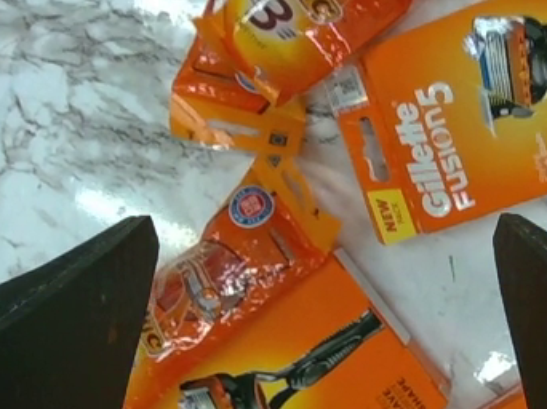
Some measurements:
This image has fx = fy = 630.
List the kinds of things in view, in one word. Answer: Razors
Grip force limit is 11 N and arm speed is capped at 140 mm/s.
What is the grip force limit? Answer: The grip force limit is 11 N.
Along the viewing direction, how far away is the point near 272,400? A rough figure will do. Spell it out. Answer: Fourteen inches
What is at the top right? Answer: It is an orange Gillette Fusion5 pack.
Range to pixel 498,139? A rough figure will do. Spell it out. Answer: Twelve inches
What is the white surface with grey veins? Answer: A marble-patterned tabletop
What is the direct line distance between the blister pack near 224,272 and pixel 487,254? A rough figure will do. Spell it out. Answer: Five inches
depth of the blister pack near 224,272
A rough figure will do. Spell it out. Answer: Thirteen inches
